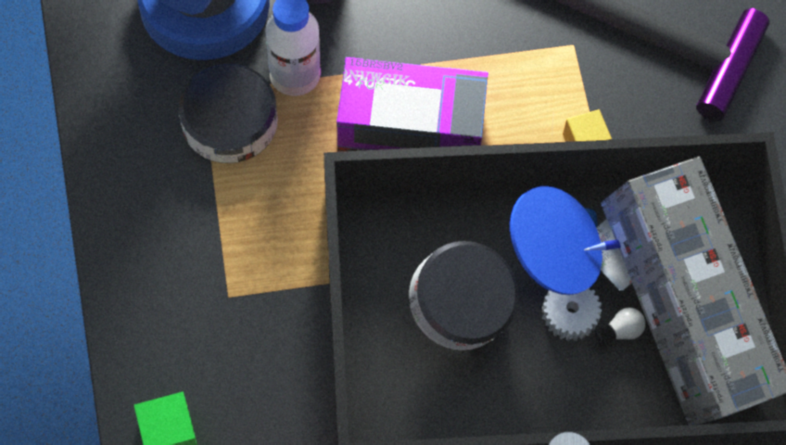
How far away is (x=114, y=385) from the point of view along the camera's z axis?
134.5 centimetres

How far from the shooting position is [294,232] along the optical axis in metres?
1.406

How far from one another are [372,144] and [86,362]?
957mm

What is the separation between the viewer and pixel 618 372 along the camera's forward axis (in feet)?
4.451

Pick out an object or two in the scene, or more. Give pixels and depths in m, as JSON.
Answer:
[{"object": "box", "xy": [695, 292], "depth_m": 1.278}, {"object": "bottle", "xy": [293, 47], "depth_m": 1.389}]

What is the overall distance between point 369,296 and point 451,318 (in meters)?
0.106

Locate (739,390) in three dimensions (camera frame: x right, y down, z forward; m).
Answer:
(0.270, 0.131, 1.266)

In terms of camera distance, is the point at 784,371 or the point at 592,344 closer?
the point at 784,371

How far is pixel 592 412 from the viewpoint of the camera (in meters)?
1.342

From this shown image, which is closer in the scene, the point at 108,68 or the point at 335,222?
the point at 335,222

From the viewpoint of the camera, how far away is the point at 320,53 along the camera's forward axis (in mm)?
1481

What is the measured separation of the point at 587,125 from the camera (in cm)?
142.1

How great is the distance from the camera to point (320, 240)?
1.403 meters

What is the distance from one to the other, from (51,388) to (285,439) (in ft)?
3.166

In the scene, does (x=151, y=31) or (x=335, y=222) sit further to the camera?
(x=151, y=31)

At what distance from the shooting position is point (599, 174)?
1.408 m

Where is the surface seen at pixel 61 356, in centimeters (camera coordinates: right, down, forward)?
(-45.6, 18.4, 223.5)

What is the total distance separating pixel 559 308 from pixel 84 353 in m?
1.048
